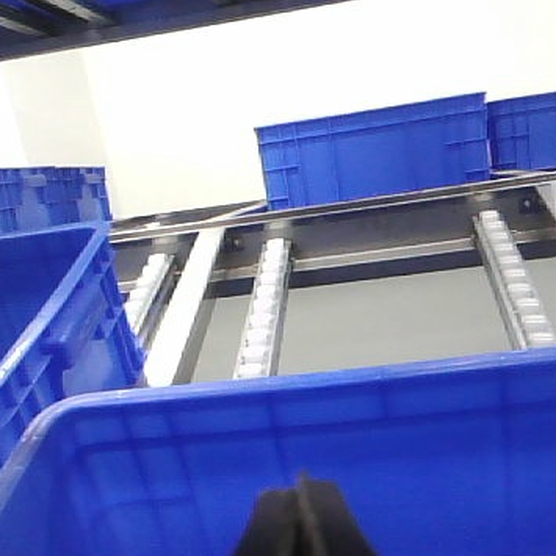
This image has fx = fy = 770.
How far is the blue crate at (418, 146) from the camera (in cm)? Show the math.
Real span ~ 42.5 cm
Edges: (263, 169), (486, 136)
Span in pixels = sqrt((486 - 263)**2 + (169 - 136)**2) = 225 px
Distance from the camera = focal length * real span / span in pixels = 770 * 42.5 / 225 = 145.4 cm
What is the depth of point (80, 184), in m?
1.910
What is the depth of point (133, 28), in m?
2.036
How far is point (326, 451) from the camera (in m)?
0.485
